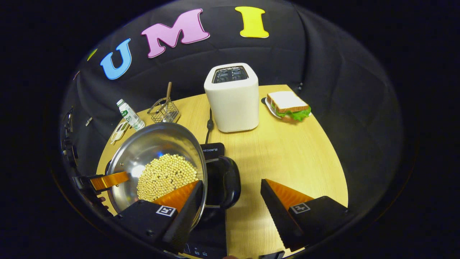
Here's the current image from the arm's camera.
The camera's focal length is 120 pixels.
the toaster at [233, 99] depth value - 0.239 meters.
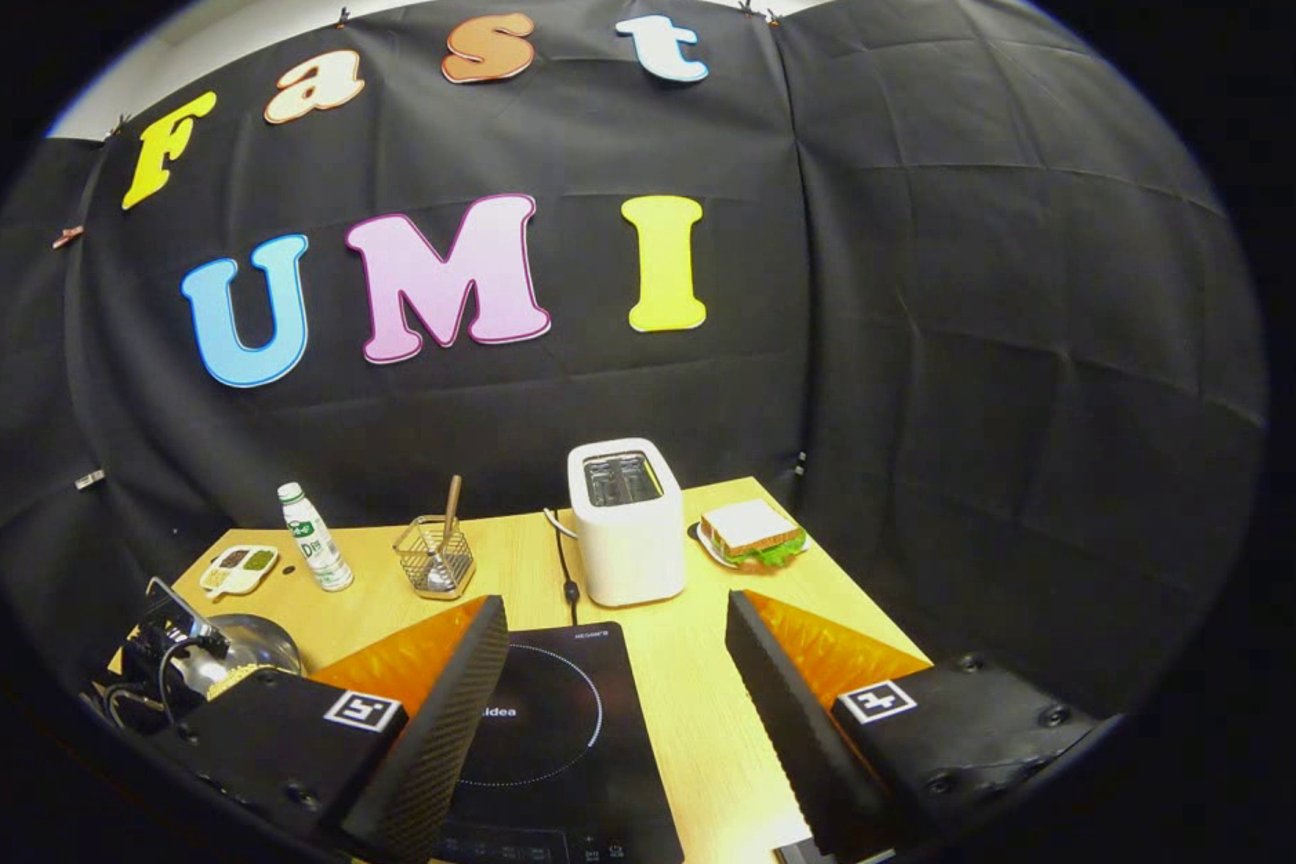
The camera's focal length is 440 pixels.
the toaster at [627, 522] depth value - 0.469 meters.
